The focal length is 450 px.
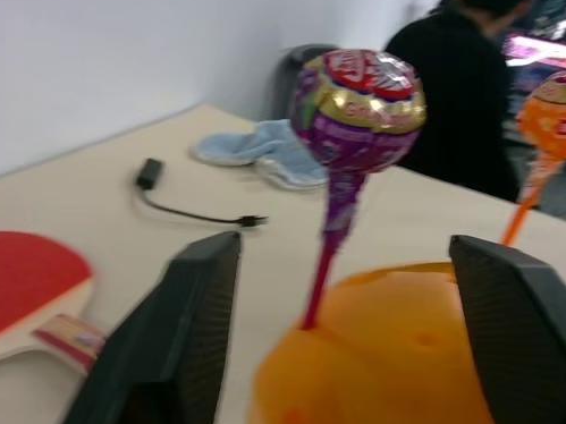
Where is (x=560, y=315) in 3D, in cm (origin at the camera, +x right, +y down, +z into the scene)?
(4.2, 1.6, 6.4)

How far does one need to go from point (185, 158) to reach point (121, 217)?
0.17 metres

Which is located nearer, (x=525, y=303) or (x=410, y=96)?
(x=525, y=303)

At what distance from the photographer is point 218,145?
2.284 ft

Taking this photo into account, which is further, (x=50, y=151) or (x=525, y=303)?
(x=50, y=151)

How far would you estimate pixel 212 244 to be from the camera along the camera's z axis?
3.51 inches

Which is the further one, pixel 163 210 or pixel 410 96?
pixel 163 210

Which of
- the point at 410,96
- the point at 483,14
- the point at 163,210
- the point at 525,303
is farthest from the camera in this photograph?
the point at 483,14

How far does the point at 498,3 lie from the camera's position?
89.3 centimetres

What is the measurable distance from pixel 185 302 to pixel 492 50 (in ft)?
3.22

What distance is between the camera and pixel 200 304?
70 millimetres

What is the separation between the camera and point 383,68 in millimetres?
162

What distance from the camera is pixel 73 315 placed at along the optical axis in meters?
0.35

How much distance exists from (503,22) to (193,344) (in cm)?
106.6

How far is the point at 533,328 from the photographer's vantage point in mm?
66

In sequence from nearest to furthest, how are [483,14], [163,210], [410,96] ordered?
[410,96]
[163,210]
[483,14]

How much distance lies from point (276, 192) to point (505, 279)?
1.769 ft

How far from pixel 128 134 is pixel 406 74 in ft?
1.97

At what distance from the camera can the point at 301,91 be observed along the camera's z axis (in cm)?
17.3

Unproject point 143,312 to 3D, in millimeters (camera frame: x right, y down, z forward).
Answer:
(-21, 15, 69)

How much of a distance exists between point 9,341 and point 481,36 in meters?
0.93

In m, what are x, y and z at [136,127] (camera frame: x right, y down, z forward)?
(-0.231, -0.134, 0.730)

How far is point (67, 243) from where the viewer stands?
0.45 m
